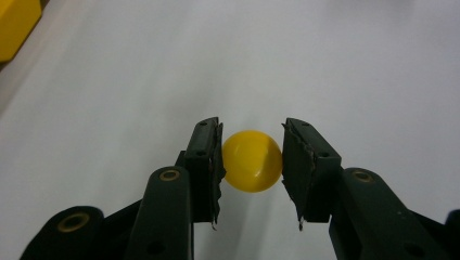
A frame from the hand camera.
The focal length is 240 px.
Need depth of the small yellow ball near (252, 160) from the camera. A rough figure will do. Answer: 9 cm.
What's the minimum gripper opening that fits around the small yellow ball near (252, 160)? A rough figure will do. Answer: 2 cm.
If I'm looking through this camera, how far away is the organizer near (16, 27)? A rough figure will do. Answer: 19 cm.
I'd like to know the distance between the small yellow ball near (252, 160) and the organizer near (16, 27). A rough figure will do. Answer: 22 cm.
